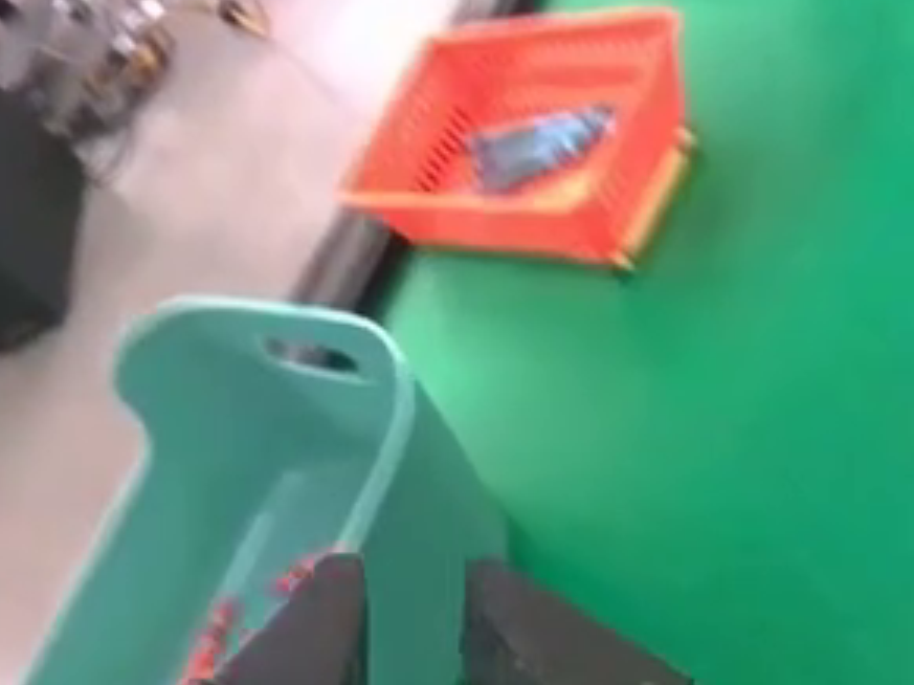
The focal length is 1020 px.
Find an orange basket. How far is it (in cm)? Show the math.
Position in the image: (513, 70)
Edges: (383, 112), (690, 142)
Apparent span = √((690 - 383)² + (142 - 112)²) = 308 px
True span ≈ 15.8 cm
Distance from the camera = focal length × true span / apparent span = 1020 × 15.8 / 308 = 52.3 cm
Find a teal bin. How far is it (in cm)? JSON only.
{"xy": [303, 463], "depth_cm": 50.1}
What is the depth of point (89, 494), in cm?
209.8
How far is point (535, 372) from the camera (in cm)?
46.9
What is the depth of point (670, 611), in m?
0.375
